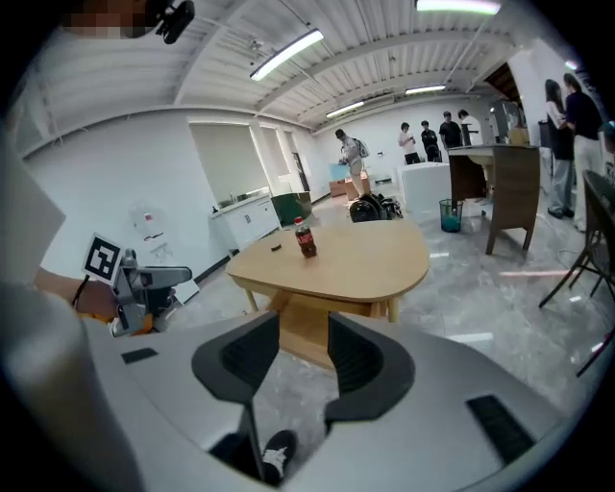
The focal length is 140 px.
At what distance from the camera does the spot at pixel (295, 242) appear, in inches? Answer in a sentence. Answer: From the lens, the spot at pixel (295, 242) is about 30.1 in away.
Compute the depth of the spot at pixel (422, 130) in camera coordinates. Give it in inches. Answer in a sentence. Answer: From the lens, the spot at pixel (422, 130) is about 125.5 in away.
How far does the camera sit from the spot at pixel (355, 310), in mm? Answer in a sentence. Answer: Looking through the camera, the spot at pixel (355, 310) is about 403 mm away.
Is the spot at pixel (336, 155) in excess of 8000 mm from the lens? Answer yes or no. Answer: No
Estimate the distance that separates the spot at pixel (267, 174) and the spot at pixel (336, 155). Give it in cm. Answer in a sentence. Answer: distance from the spot at pixel (267, 174) to the spot at pixel (336, 155) is roughly 319.5 cm
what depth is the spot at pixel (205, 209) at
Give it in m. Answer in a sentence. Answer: The distance from the camera to the spot at pixel (205, 209) is 2.001 m.
